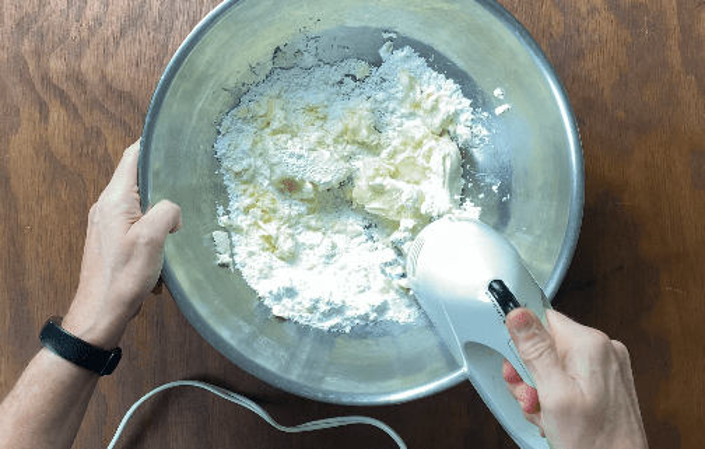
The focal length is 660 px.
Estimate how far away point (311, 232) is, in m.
0.58
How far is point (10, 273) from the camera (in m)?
0.59
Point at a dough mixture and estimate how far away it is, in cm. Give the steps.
Position in the image: (342, 185)
Edge pixels: (272, 311), (414, 53)
Apparent span = sqrt((414 - 272)^2 + (311 - 53)^2) = 294 px
Actual span ≈ 25.7 cm
Distance from the camera = focal length * actual span / apparent span = 660 * 25.7 / 294 = 57.7 cm
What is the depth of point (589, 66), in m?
0.58
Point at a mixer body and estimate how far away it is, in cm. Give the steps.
Position in the image: (477, 308)
Edge pixels: (446, 218), (528, 445)
Apparent span = sqrt((528 - 446)^2 + (445 - 218)^2) = 241 px
Actual span ≈ 17.6 cm
Distance from the camera = focal length * actual span / apparent span = 660 * 17.6 / 241 = 48.2 cm
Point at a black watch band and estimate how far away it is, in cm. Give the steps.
Position in the image: (77, 348)
Edge pixels: (42, 330), (115, 367)
Apparent span = sqrt((115 - 42)^2 + (367 - 330)^2) = 82 px
Actual span ≈ 6.5 cm
Distance from the camera = focal length * actual span / apparent span = 660 * 6.5 / 82 = 52.3 cm
